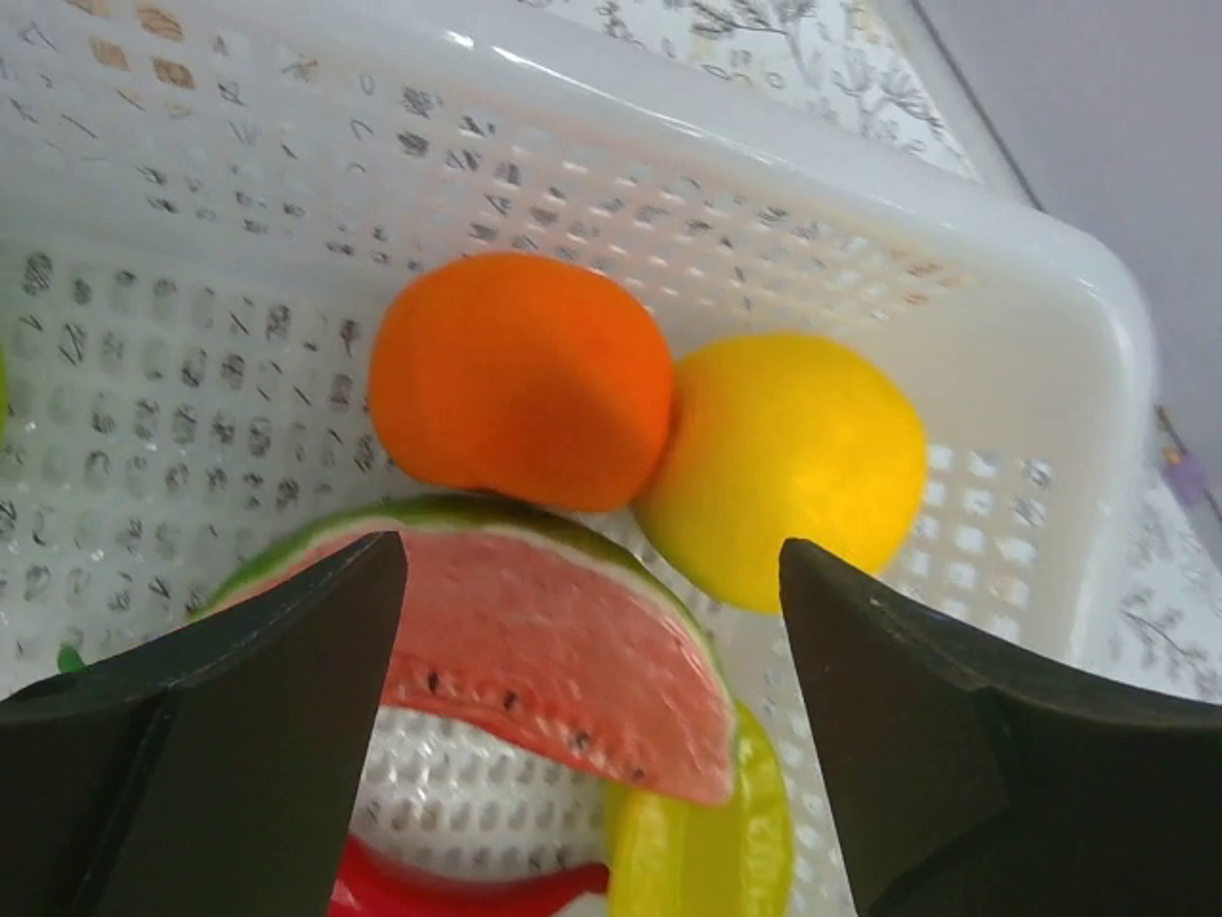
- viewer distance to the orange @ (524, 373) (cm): 16.1
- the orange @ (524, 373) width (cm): 6.9
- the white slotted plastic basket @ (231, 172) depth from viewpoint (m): 0.167
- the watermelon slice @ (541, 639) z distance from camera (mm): 190
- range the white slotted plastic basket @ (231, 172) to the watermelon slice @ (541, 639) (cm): 13.1
